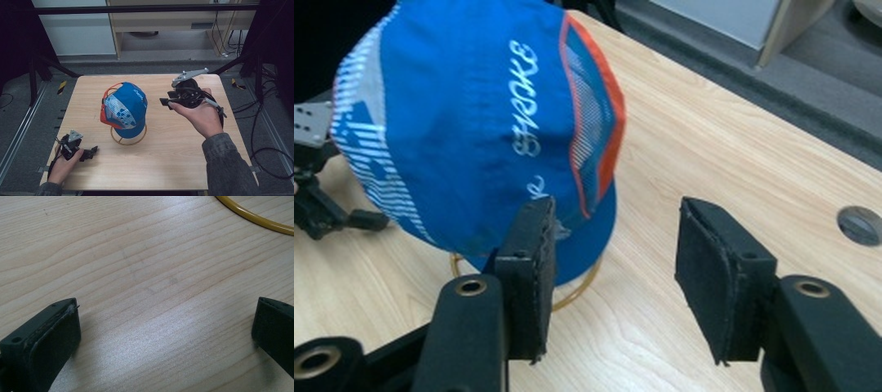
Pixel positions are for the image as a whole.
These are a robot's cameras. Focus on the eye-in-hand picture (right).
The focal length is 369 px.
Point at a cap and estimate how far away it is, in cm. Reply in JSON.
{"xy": [474, 127], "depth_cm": 16.3}
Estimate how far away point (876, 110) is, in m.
1.305
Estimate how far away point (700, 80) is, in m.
0.527
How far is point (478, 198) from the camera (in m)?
0.180
